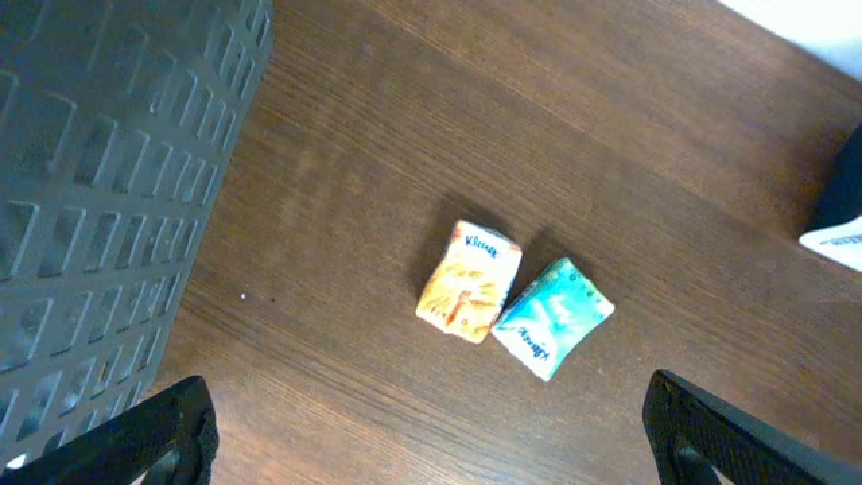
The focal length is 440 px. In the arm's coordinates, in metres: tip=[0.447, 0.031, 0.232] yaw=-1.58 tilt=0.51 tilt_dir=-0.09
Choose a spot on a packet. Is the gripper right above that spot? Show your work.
Packet: pixel (465, 291)
Going straight down, the gripper lands at: (416, 305)
Offset right in the image ≈ 0.034 m
Offset up in the image ≈ 0.010 m
Image right, in the arm's axes = (cos(yaw), sin(yaw)) = (cos(-1.58), sin(-1.58)) = (-0.009, -1.000)
Image up, in the arm's axes = (-sin(yaw), cos(yaw)) = (1.000, -0.009)
Move = offset right * image right + offset up * image up = 0.034 * (-0.009, -1.000) + 0.010 * (1.000, -0.009) = (0.010, -0.034) m
New position = tip + move = (0.447, 0.031) + (0.010, -0.034) = (0.457, -0.003) m
Length of the move = sqrt(0.010^2 + (-0.034)^2) = 0.035 m
Lined up (within 0.02 m)? 0.035 >= 0.02, so no
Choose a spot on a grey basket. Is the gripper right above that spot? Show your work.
Grey basket: pixel (129, 74)
Going straight down, the gripper lands at: (416, 305)
Offset right in the image ≈ -0.110 m
Offset up in the image ≈ 0.099 m
Image right, in the arm's axes = (cos(yaw), sin(yaw)) = (cos(-1.58), sin(-1.58)) = (-0.009, -1.000)
Image up, in the arm's axes = (-sin(yaw), cos(yaw)) = (1.000, -0.009)
Move = offset right * image right + offset up * image up = -0.110 * (-0.009, -1.000) + 0.099 * (1.000, -0.009) = (0.100, 0.109) m
New position = tip + move = (0.447, 0.031) + (0.100, 0.109) = (0.547, 0.140) m
Length of the move = sqrt(0.100^2 + 0.109^2) = 0.148 m
Lined up (within 0.02 m)? 0.148 >= 0.02, so no
